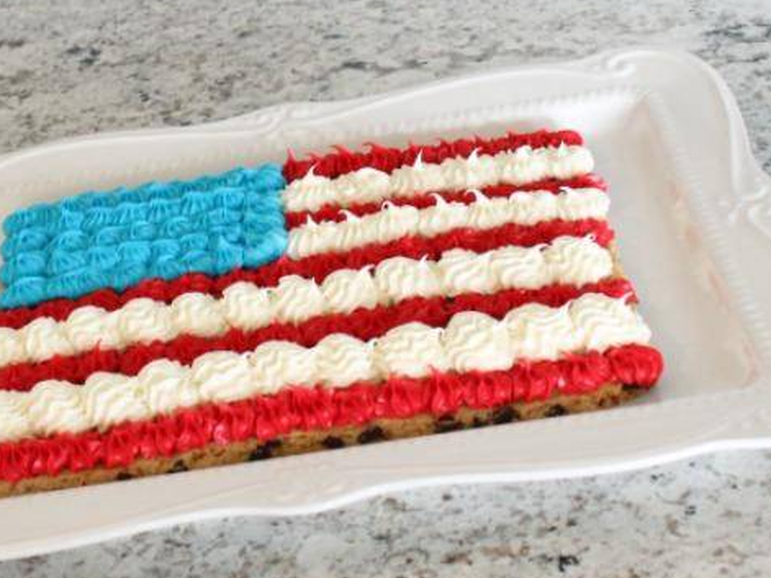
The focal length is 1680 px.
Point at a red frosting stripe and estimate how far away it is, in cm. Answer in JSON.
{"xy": [310, 415], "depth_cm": 72.0}
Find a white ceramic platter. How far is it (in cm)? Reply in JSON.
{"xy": [668, 248], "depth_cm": 79.5}
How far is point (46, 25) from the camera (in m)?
1.030
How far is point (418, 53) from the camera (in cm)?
95.0
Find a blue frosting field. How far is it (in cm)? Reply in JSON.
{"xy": [143, 236], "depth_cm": 81.8}
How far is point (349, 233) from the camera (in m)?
0.802
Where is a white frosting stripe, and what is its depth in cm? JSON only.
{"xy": [303, 367], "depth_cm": 73.4}
